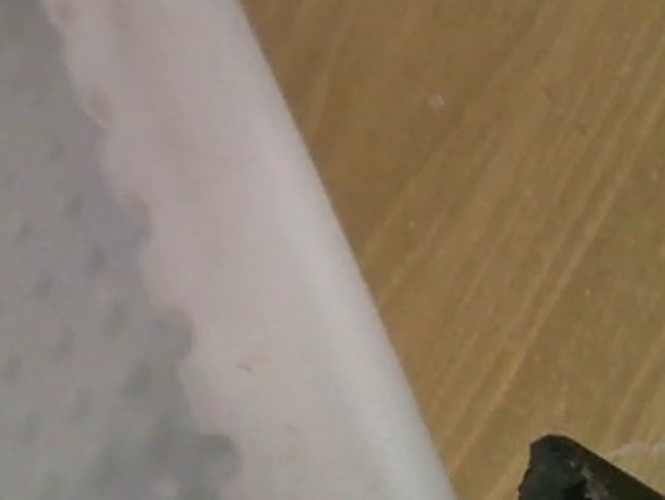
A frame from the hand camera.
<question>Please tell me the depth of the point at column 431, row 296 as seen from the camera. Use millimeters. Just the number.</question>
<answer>220</answer>
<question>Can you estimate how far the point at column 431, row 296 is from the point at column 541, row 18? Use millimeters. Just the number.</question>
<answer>77</answer>
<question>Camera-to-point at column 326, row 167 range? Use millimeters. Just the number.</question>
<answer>229</answer>
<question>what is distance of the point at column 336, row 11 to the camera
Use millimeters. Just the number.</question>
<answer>234</answer>
